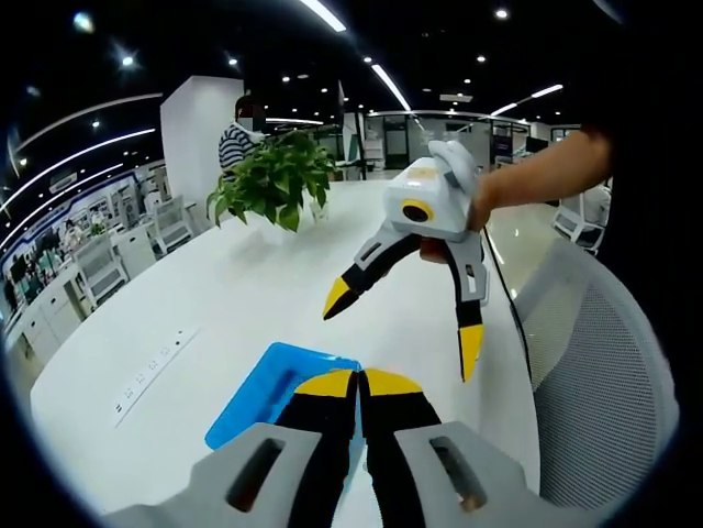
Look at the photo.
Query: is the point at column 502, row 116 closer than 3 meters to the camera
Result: nope
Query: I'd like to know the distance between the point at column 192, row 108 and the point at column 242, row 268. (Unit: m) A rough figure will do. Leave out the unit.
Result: 3.1
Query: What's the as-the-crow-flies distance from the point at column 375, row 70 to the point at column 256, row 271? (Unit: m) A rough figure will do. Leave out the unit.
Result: 4.4
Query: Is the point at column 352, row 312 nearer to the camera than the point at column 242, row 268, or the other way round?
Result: point at column 352, row 312
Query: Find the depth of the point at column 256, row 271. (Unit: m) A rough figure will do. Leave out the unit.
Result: 0.6
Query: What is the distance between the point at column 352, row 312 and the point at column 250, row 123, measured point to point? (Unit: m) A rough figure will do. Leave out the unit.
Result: 1.5
